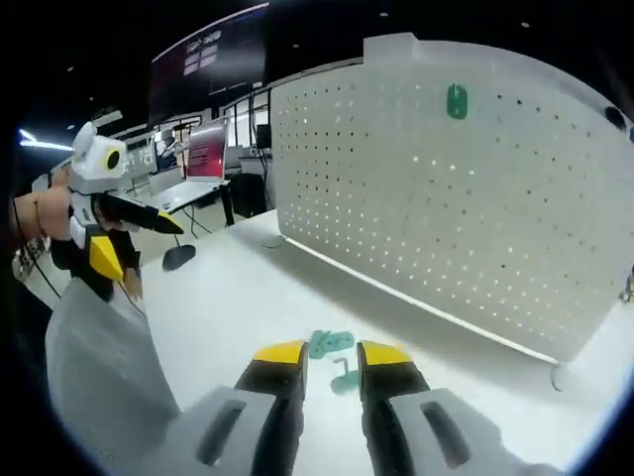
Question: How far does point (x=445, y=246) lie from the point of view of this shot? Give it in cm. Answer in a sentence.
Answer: The distance from the camera to point (x=445, y=246) is 25.7cm.

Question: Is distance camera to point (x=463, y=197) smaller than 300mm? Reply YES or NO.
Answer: YES

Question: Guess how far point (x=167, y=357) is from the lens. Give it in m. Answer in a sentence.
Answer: The range from the camera to point (x=167, y=357) is 0.209m.

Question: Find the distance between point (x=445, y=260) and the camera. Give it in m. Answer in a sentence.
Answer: The distance between the lens and point (x=445, y=260) is 0.263m.

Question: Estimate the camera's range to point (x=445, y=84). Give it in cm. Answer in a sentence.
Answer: Relative to the camera, point (x=445, y=84) sits at a depth of 16.7cm.

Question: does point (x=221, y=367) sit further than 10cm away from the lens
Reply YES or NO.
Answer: YES

